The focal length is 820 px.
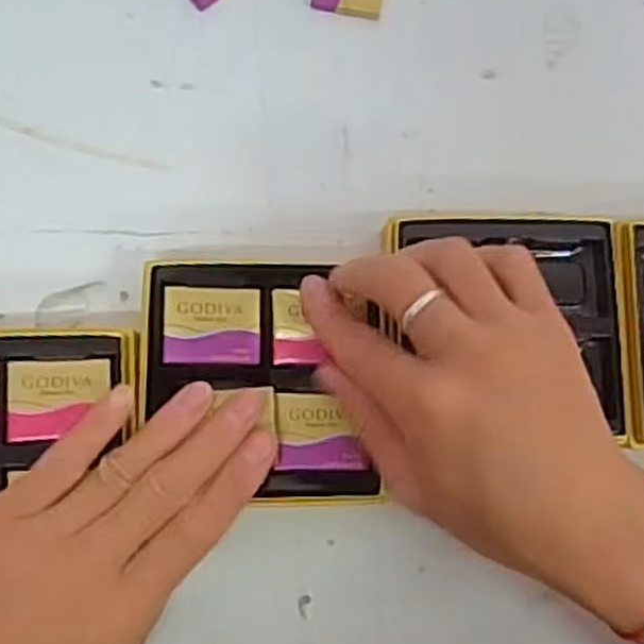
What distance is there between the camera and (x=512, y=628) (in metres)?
0.347

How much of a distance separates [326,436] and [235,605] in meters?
0.082

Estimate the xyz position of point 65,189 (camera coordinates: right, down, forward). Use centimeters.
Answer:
(-11.2, -5.8, 36.1)

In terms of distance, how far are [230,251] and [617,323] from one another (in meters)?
0.169

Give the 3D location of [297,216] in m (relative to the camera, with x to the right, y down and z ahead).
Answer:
(-0.011, -0.047, 0.362)

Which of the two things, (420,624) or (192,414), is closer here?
(192,414)

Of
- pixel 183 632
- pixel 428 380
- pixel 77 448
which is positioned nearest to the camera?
pixel 428 380

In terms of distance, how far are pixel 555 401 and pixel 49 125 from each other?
24.6 centimetres

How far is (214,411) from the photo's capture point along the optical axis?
311 mm

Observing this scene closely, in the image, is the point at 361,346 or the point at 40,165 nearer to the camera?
the point at 361,346

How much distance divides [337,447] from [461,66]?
0.188 meters

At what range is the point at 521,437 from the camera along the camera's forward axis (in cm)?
27.0

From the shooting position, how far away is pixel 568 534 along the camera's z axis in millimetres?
270

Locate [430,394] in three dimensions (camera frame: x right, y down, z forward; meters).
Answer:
(0.036, 0.024, 0.270)

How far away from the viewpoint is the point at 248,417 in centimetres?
31.2

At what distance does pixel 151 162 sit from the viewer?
1.193 ft

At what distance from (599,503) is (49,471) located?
194 millimetres

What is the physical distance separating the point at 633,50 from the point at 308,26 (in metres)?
0.155

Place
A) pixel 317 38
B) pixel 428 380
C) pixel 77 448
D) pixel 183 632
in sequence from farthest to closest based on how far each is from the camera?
1. pixel 317 38
2. pixel 183 632
3. pixel 77 448
4. pixel 428 380

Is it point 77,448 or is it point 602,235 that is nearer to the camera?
point 77,448

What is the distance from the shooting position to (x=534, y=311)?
0.287 metres

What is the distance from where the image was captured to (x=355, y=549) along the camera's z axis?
344mm

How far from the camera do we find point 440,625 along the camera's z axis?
1.130ft
